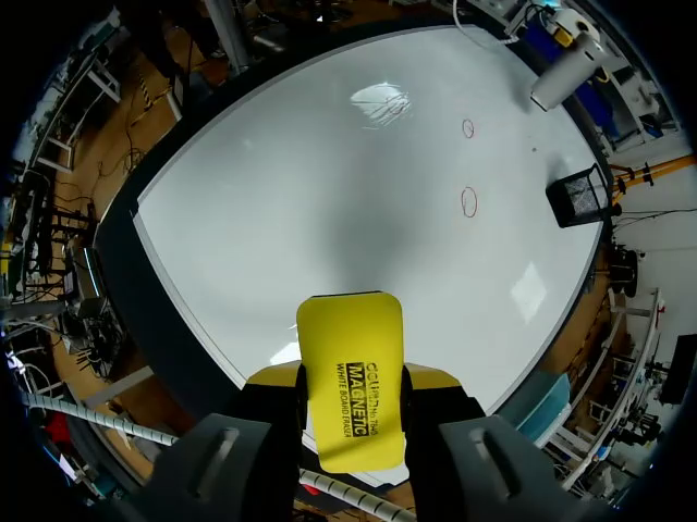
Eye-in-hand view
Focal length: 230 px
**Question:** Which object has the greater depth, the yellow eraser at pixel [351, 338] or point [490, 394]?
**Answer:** My answer is point [490, 394].

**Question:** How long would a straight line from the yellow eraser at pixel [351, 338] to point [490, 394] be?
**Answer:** It comes to 293 millimeters.

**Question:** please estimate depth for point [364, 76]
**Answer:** I'd say 243 millimeters.

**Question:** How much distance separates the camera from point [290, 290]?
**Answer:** I'd say 232 millimeters.

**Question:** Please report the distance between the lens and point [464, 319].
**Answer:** The camera is 246 millimeters from point [464, 319].

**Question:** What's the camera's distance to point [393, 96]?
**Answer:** That's 246 millimeters.

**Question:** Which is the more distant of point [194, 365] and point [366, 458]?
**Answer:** Point [194, 365] is more distant.

